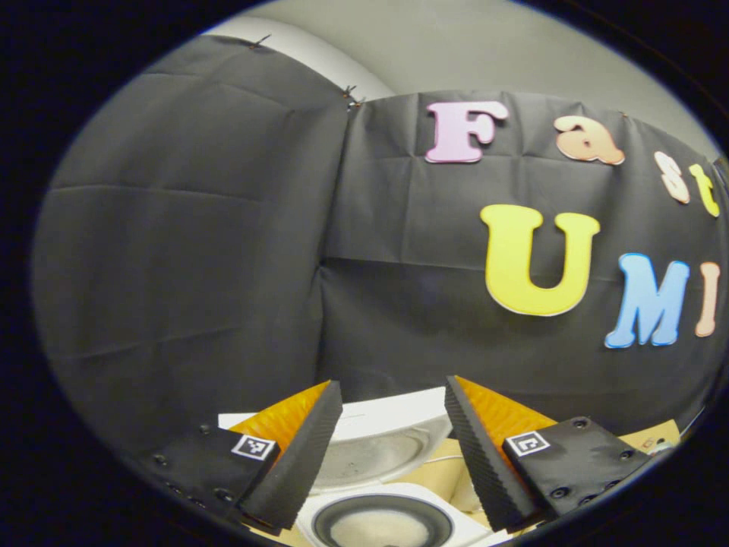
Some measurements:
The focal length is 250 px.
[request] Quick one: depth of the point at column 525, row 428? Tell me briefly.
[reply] Estimated at 6.3 cm.
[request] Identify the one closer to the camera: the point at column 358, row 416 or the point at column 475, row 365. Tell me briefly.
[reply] That would be the point at column 358, row 416.
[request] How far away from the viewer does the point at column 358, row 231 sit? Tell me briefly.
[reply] That's 80.8 cm.
